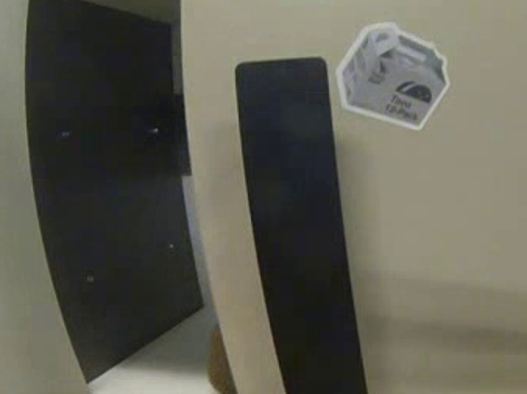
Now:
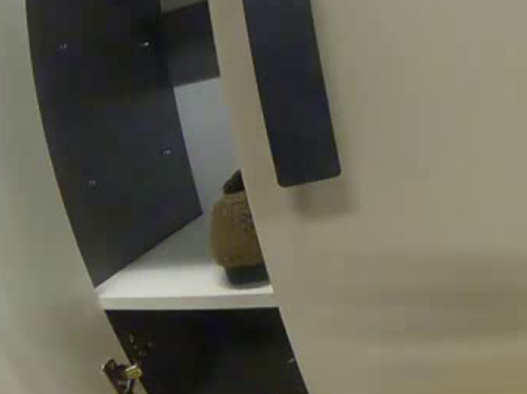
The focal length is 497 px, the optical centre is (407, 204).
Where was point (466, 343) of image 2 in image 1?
out of view
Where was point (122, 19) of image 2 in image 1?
[131, 99]
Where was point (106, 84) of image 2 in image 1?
[109, 172]
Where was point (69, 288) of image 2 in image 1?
[61, 387]
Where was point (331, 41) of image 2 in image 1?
[350, 221]
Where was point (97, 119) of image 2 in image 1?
[97, 210]
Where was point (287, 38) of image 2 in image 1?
[299, 228]
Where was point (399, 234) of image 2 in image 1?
out of view
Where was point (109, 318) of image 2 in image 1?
out of view
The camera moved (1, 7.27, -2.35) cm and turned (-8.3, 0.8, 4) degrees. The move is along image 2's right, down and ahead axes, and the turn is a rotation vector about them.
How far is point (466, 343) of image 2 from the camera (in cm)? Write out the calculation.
Match in image 1: out of view, so can't triangulate
Estimated depth ≈ 31.2 cm
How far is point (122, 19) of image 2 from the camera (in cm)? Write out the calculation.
Match in image 1: (131, 99)
Lens distortion: too large to triangulate
Estimated depth ≈ 51.3 cm
